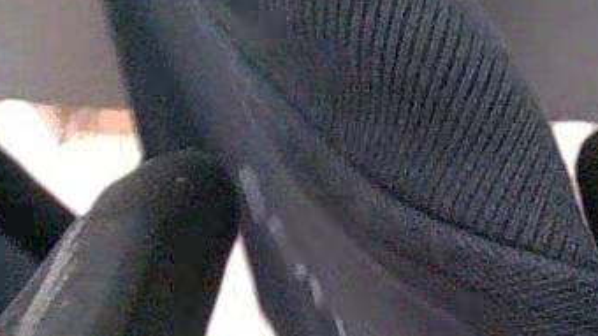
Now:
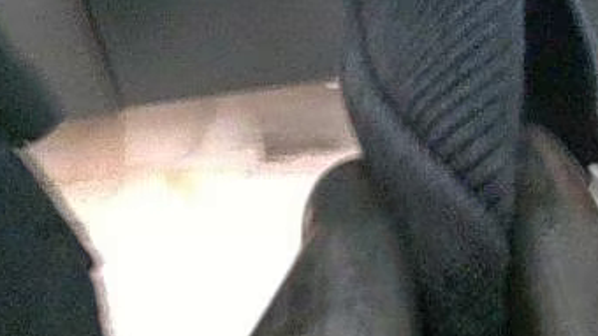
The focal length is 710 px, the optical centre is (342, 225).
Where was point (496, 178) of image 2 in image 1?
moved
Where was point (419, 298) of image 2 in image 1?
on the gripper
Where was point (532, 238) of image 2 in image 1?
on the gripper
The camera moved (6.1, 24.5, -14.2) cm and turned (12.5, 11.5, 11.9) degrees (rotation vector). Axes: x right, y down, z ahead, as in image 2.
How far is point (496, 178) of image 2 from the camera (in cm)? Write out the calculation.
In image 1: it moved, so can't triangulate
Estimated depth ≈ 6.6 cm
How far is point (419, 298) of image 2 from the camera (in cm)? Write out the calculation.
In image 1: it moves with the camera, so can't triangulate
Estimated depth ≈ 6.8 cm
